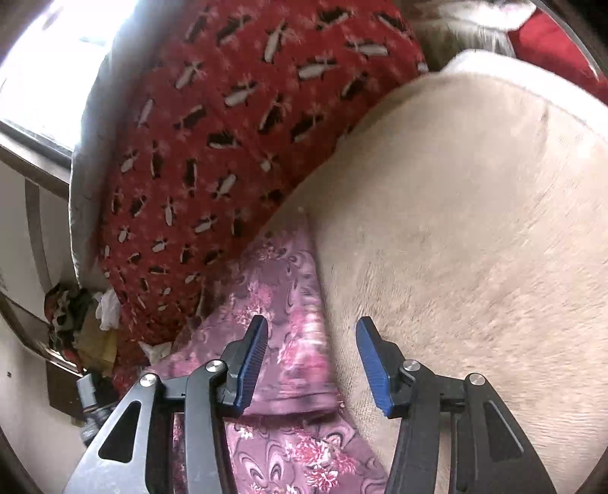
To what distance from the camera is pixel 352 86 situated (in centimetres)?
22.6

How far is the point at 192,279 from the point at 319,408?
1.305 feet

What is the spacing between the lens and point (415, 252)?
12.3cm

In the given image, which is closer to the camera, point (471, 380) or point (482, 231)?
point (471, 380)

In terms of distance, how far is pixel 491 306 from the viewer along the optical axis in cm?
7.9

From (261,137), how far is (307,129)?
0.060 m

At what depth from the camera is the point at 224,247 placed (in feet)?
1.262

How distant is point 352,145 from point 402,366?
216 mm

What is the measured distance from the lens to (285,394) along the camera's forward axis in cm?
13.8

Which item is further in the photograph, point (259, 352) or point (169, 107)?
point (169, 107)

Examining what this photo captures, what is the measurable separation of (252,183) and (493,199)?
0.290 meters

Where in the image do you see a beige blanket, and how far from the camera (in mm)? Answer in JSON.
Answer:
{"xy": [475, 227], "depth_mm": 97}

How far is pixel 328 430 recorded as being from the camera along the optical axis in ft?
0.354

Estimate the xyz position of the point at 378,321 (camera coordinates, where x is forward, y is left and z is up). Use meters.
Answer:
(0.126, -0.040, -0.035)

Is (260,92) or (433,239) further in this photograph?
(260,92)

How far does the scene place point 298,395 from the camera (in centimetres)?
12.8

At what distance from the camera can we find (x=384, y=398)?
6.7cm

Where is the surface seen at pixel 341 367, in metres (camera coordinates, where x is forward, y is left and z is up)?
(0.132, -0.020, -0.066)
